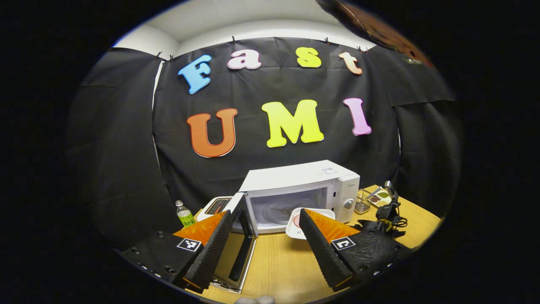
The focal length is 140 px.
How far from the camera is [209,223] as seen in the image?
0.105 m

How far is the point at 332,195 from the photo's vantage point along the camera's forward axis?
38.1cm

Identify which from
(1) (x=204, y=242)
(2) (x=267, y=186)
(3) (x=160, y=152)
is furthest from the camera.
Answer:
(3) (x=160, y=152)

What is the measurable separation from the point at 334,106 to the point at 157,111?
3.614 feet

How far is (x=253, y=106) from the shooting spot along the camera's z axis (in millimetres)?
699

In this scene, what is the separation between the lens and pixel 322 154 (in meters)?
0.727

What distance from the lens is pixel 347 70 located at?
26.45 inches

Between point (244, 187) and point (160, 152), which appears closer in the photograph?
point (244, 187)

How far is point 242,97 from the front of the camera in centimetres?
68.8

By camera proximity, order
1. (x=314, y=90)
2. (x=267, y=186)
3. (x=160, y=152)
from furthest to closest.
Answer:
(x=314, y=90), (x=160, y=152), (x=267, y=186)

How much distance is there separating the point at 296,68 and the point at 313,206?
2.902 ft

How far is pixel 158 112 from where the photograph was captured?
58.9cm

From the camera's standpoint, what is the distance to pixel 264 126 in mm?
713

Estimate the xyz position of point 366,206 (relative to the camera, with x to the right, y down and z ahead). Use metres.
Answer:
(0.413, 0.252, 0.414)

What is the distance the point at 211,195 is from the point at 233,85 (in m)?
0.730

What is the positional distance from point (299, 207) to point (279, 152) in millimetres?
344

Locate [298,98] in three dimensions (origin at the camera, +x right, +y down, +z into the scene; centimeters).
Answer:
(17.8, -36.6, 71.4)

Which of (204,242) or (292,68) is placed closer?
(204,242)

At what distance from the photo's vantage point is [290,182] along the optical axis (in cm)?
39.2

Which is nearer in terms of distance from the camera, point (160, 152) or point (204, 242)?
point (204, 242)

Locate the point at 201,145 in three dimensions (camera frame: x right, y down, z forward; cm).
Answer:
(-36.4, -5.2, 67.2)

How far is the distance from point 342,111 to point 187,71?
41.29 inches

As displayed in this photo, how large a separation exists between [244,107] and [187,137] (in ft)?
1.224
